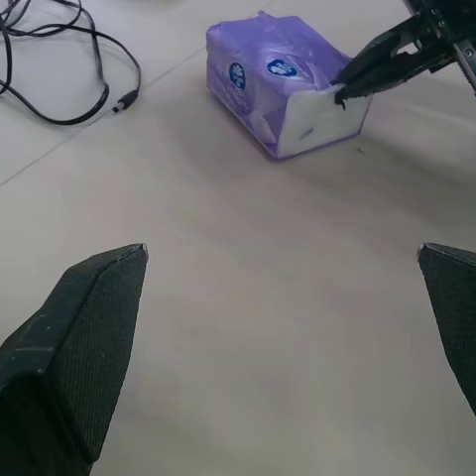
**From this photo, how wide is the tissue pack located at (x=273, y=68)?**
I'd say 9.2 cm.

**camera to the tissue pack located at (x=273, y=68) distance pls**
Roughly 28.3 cm.

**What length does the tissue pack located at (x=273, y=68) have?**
I'd say 13.3 cm.

